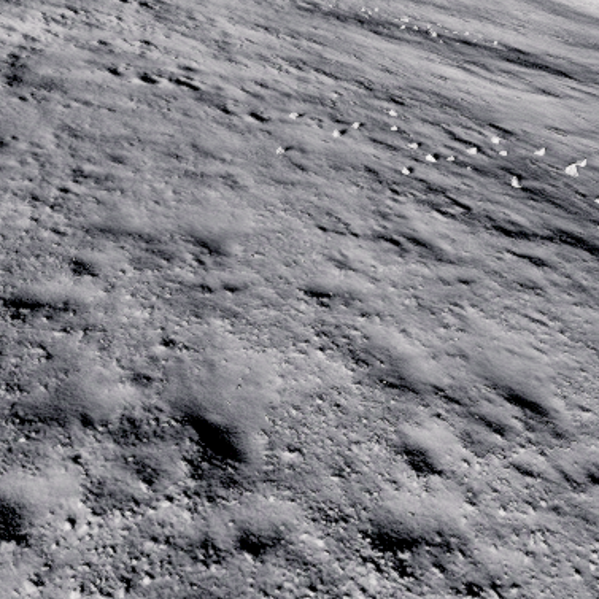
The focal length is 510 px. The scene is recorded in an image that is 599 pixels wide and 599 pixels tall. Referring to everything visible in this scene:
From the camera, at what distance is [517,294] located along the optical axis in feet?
28.9

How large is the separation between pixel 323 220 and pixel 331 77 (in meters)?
11.4

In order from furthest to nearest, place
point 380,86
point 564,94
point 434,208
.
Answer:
1. point 564,94
2. point 380,86
3. point 434,208

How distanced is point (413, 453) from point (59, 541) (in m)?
3.61

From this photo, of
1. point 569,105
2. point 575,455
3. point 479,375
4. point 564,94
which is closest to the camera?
point 575,455

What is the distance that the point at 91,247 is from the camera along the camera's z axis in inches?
352

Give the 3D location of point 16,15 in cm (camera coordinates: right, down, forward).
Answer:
(-1018, -1052, 1995)

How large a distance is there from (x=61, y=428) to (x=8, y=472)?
608 mm

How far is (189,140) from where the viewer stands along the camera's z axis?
12905 mm

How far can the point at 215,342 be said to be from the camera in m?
7.34

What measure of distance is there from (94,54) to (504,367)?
16.7 metres

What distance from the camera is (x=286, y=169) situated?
479 inches

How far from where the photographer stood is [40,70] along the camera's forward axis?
51.5 ft

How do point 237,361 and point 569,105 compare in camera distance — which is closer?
point 237,361

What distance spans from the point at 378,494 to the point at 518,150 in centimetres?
1350

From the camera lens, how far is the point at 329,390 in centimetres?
676

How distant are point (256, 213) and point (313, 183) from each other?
203cm

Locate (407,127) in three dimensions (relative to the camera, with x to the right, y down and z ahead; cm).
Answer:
(350, -554, 1570)

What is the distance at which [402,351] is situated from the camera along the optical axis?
7420mm

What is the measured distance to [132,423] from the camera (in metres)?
6.19

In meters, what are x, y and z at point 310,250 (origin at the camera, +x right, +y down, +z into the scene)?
(0.25, -0.93, 9.44)

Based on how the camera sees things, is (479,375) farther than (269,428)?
Yes
